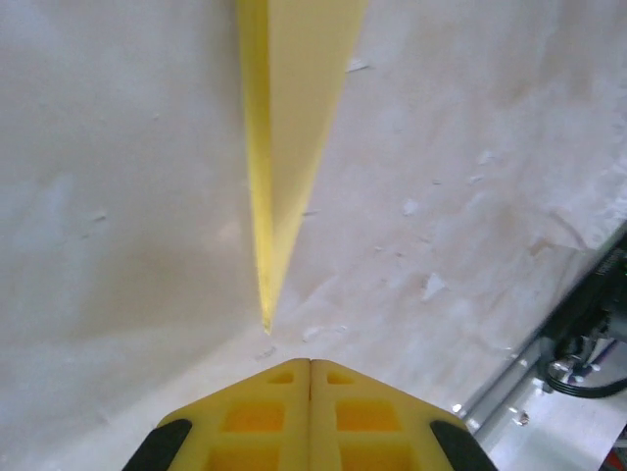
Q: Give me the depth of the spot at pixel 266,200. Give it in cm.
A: Close to 9.6 centimeters.
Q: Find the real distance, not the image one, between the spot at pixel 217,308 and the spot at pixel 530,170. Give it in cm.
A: Somewhere around 16.4 centimeters.
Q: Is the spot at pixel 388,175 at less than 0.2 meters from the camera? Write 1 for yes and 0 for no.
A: 1
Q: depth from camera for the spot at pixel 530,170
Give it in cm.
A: It's 18.4 centimeters away.
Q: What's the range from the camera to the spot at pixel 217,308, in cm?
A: Its depth is about 9.9 centimeters.
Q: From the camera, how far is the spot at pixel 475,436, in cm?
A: 24.7 centimeters or so.
